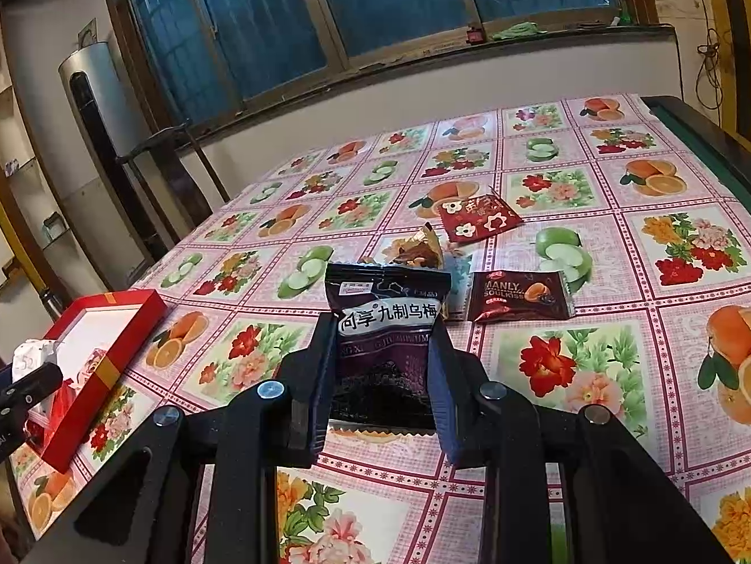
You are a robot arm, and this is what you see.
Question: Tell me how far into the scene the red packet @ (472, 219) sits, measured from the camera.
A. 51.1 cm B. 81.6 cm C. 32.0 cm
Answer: C.

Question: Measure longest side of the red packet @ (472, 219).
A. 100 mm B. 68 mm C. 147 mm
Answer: B.

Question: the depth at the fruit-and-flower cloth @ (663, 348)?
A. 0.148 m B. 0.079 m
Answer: A.

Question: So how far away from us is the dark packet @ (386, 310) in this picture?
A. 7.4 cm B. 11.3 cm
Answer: B.

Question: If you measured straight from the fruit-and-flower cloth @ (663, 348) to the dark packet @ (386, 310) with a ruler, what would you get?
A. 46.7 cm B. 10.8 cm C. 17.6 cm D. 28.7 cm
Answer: C.

